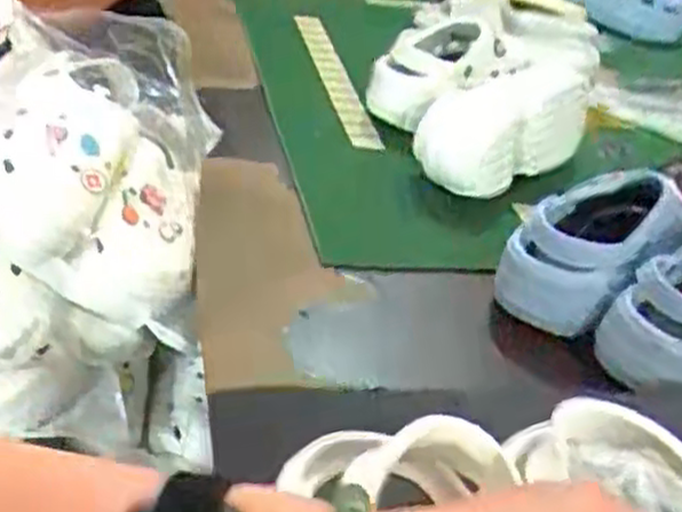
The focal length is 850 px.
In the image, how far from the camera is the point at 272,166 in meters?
0.93

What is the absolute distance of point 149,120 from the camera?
77.6cm

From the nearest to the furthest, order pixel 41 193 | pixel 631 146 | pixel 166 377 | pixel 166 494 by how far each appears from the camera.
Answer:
pixel 166 494, pixel 41 193, pixel 166 377, pixel 631 146

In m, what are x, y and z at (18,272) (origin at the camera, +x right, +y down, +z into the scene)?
(-0.261, 0.013, 0.659)

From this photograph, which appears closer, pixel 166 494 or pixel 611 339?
pixel 166 494

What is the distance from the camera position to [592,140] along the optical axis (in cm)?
116.0

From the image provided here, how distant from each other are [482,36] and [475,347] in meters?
0.40

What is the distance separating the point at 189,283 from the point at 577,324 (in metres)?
0.34

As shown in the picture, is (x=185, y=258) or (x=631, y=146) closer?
(x=185, y=258)

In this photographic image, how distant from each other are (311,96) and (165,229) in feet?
0.84

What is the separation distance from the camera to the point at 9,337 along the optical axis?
2.163 ft

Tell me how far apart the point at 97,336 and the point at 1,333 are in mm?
93

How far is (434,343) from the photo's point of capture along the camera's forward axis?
86.1 centimetres

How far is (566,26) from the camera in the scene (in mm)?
1265

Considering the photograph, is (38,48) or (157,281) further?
(38,48)

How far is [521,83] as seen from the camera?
0.97 m

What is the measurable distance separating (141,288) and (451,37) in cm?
58.5

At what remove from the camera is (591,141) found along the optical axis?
1.16 metres

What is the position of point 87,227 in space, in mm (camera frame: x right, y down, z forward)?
(-202, -23, 655)

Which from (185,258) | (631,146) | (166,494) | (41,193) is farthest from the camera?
(631,146)

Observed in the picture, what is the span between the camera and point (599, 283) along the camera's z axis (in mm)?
747

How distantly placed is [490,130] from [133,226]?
408mm

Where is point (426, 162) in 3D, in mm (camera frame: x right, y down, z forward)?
(89, -100, 920)
